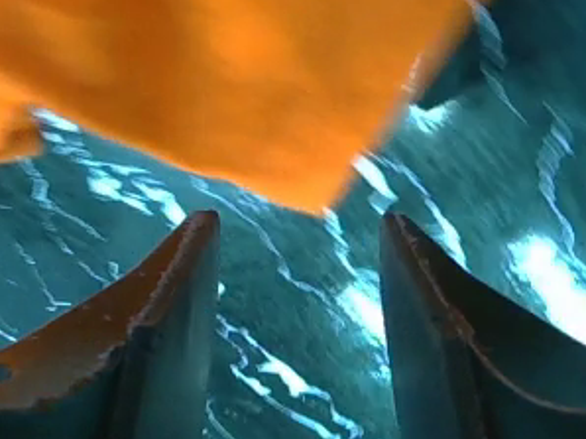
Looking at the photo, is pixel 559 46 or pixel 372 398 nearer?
pixel 559 46

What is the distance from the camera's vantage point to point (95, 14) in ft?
0.46

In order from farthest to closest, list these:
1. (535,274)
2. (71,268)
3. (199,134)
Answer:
(71,268)
(535,274)
(199,134)

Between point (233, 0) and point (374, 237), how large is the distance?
70 millimetres

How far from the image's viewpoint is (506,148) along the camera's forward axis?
160 mm

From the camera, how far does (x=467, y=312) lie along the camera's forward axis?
0.10 metres

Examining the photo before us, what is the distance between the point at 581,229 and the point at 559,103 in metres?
0.03

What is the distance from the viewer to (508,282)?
0.19 meters

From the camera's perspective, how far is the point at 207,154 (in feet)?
0.54

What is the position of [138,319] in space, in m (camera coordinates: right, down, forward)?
(-0.018, 0.012, 0.095)

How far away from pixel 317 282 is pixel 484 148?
6.2 centimetres

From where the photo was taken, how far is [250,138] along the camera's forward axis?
16.2cm

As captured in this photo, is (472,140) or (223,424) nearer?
(472,140)

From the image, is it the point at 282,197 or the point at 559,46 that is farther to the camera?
the point at 282,197

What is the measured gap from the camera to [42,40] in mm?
139

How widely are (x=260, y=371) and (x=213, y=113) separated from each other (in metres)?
0.10

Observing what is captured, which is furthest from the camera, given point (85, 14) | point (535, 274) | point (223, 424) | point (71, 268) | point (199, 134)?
point (223, 424)

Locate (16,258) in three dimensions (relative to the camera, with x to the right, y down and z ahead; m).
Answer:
(-0.081, 0.011, 0.229)

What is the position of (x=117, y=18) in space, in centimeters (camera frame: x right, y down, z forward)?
(-3.3, -3.8, 14.2)

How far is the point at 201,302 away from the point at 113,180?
80mm

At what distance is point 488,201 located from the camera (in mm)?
171

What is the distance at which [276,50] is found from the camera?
0.495 ft

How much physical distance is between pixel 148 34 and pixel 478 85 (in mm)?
66
